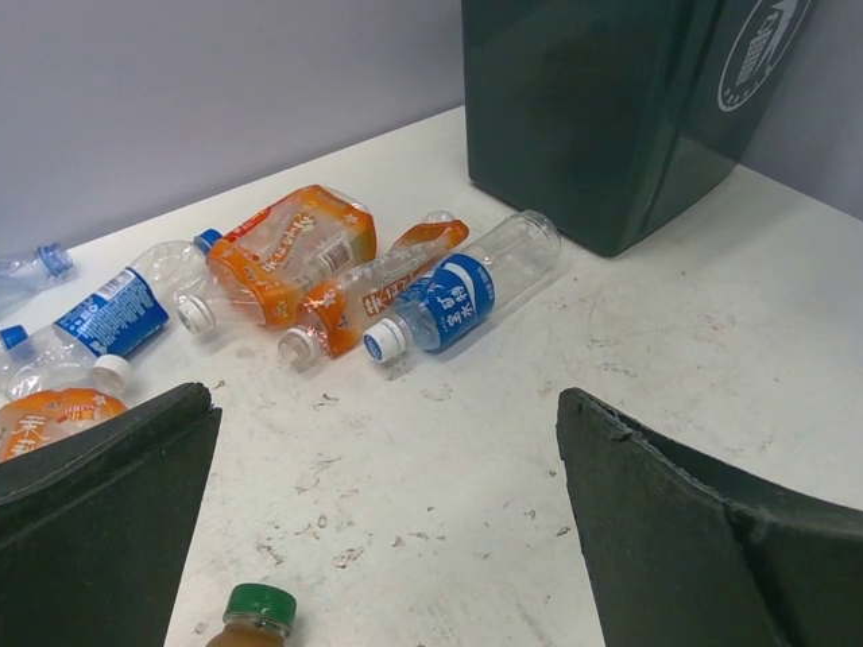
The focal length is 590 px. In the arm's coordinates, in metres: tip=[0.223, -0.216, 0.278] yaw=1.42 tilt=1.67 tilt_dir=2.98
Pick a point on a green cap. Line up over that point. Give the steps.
Green cap: at (260, 600)
Going straight down, the gripper lands: below the image
Gap right in the image ≈ -0.082 m
Gap up in the image ≈ 0.032 m
Image right, in the arm's axes = (cos(yaw), sin(yaw)) = (cos(1.42), sin(1.42)) = (0.150, 0.989)
Image up, in the arm's axes = (-sin(yaw), cos(yaw)) = (-0.989, 0.150)
Move = gap right · image right + gap up · image up = -0.082 · (0.150, 0.989) + 0.032 · (-0.989, 0.150) = (-0.044, -0.076) m
New position = tip + move = (0.223, -0.216) + (-0.044, -0.076) = (0.179, -0.292) m
Distance to move = √((-0.044)² + (-0.076)²) = 0.088 m
Lined up already (within 0.02 m)? 0.088 ≥ 0.02, so no
